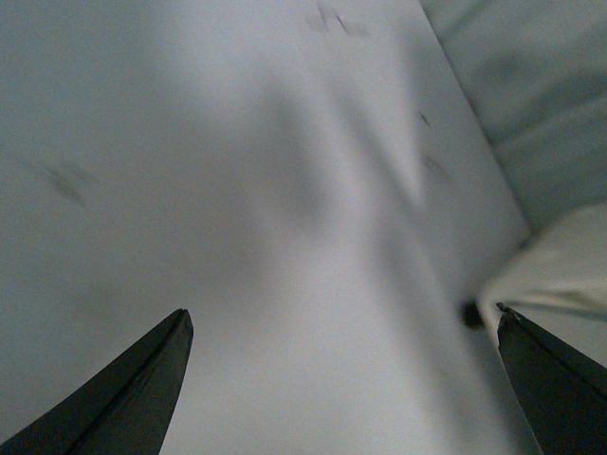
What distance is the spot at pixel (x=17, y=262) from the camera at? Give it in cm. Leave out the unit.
11.5

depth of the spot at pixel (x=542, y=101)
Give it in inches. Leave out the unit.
12.6

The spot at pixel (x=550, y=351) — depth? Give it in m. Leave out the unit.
0.080

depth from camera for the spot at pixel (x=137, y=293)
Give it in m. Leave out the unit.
0.132

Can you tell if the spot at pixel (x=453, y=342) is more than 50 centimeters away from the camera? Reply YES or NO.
NO

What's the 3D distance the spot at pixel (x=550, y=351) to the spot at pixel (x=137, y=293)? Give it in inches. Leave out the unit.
4.8

